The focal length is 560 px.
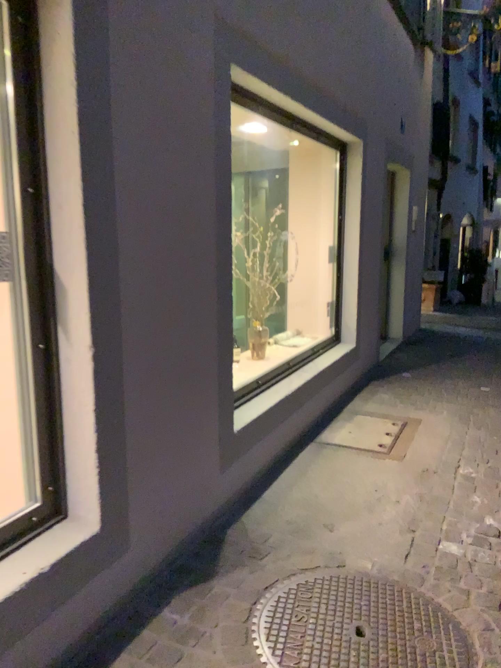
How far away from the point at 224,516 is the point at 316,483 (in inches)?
24.7

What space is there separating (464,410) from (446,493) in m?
1.51

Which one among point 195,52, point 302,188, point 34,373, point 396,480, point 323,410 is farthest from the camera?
point 302,188

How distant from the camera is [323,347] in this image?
4570 millimetres

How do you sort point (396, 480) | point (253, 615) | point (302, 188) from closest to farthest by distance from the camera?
point (253, 615), point (396, 480), point (302, 188)

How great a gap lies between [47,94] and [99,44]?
216 millimetres

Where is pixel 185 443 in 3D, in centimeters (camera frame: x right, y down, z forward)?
(-27, 48, 230)

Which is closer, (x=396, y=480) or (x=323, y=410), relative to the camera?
(x=396, y=480)

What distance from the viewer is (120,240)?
184cm

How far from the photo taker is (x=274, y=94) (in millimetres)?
2988

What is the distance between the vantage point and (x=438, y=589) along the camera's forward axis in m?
2.12

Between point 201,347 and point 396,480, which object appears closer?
point 201,347

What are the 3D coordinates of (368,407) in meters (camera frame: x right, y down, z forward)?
(0.91, 0.62, 4.28)

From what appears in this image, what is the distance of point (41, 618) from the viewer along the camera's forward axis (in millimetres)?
1606

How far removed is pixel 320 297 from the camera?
4762 millimetres

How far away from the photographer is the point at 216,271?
247 cm

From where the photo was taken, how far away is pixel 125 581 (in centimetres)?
196

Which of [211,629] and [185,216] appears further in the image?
[185,216]

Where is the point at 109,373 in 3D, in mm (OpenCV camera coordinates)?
(-464, 154, 1846)

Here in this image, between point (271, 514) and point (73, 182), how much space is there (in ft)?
5.77

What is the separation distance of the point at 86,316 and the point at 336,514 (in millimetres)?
1603

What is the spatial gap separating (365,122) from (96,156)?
3.63 metres

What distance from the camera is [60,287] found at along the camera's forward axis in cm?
177
